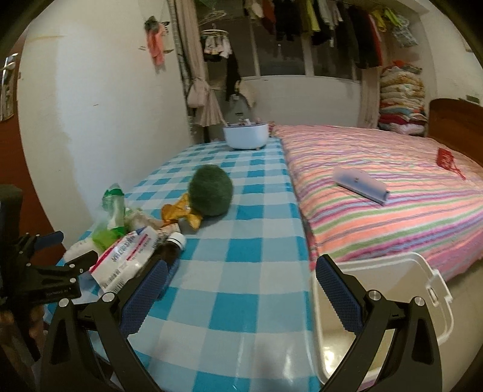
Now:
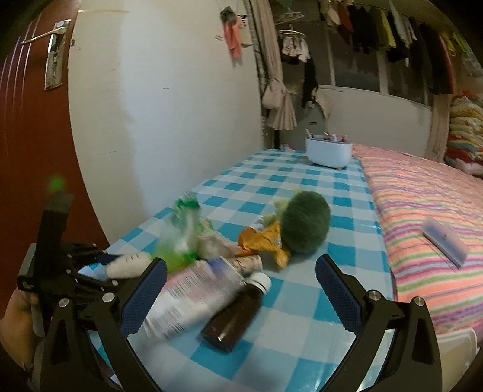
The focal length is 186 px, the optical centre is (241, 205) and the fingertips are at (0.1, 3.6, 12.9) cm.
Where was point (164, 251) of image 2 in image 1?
[100, 231]
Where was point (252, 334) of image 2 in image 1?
[176, 281]
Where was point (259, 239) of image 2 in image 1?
[175, 210]
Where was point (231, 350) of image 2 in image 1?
[162, 296]
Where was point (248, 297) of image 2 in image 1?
[167, 249]
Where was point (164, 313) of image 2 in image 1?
[108, 272]
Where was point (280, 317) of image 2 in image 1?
[198, 265]
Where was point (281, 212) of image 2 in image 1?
[189, 185]
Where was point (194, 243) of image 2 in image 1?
[122, 220]
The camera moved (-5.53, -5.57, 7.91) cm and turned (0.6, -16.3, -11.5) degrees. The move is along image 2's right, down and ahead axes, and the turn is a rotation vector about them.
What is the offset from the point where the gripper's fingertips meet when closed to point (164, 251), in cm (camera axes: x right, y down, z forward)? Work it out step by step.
In image 1: (100, 231)
Lens distortion: too large to triangulate
Depth ≈ 20.3 cm
Right of the camera ≈ -9.1 cm
Down from the camera ≈ 5.5 cm
From the fingertips = (right, down, depth) - fingertips = (-9.1, 5.5, 20.3) - (0.1, 3.6, 12.9) = (-9.2, 1.9, 7.4) cm
Would closing now pinch that exact spot? no
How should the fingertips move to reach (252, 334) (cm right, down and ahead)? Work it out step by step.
In image 1: (176, 281)
Lens distortion: too large to triangulate
Depth ≈ 18.5 cm
Right of the camera ≈ 1.3 cm
Down from the camera ≈ 15.6 cm
From the fingertips = (right, down, depth) - fingertips = (1.3, 15.6, 18.5) - (0.1, 3.6, 12.9) = (1.2, 12.0, 5.6) cm
Would closing now pinch that exact spot? no
